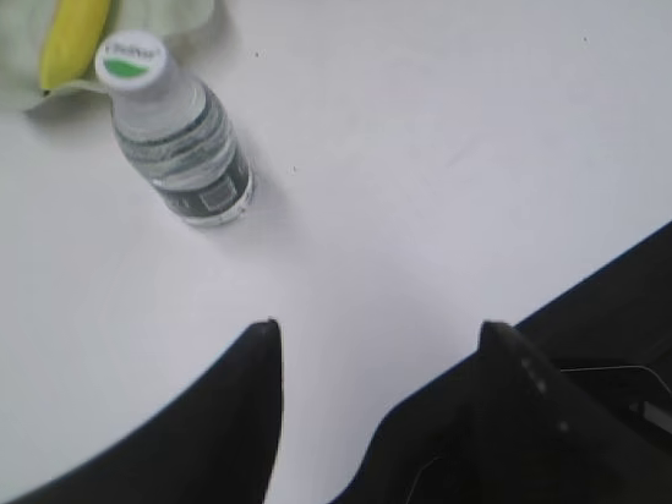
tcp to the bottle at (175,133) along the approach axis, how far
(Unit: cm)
Looking down the gripper's axis, the fingertips are behind the bottle at (175,133) by 19 centimetres.
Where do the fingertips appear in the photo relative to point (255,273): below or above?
The fingertips appear below point (255,273) in the photo.
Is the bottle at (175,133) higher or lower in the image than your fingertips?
The bottle at (175,133) is higher in the image.
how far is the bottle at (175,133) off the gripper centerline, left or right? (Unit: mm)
To be in line with the bottle at (175,133), the fingertips should slide 98 millimetres left.
